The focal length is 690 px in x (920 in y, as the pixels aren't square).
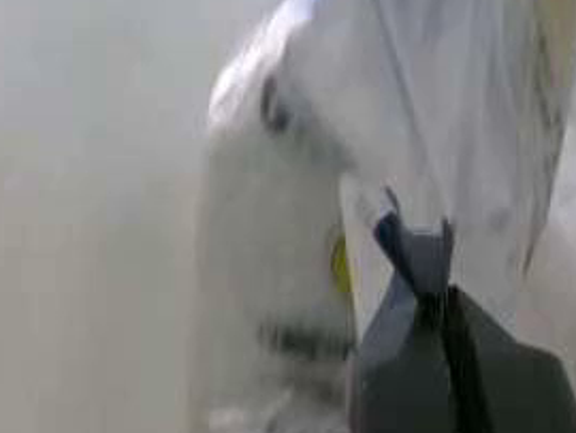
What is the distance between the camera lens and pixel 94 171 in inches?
27.43

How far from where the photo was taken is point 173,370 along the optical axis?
669 millimetres

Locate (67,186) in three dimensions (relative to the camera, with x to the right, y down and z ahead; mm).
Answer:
(-212, -19, 712)

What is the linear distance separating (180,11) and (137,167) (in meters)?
0.11

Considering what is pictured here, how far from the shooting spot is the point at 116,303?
69.5 centimetres

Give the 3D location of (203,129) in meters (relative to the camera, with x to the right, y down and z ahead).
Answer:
(-0.073, -0.056, 0.644)

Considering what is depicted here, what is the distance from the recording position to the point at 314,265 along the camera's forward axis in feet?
1.85

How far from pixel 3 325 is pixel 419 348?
0.71m

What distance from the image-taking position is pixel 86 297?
709 mm

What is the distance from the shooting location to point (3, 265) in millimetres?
753

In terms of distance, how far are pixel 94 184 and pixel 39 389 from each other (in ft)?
0.58

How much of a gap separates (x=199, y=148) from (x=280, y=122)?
0.372 ft

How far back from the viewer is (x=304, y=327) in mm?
566

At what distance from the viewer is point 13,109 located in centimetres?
73.4

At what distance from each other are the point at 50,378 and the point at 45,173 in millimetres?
155

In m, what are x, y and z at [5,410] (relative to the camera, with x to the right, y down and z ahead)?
(-0.298, 0.157, 0.763)

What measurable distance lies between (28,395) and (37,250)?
0.12 metres

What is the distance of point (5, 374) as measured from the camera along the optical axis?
0.76 metres
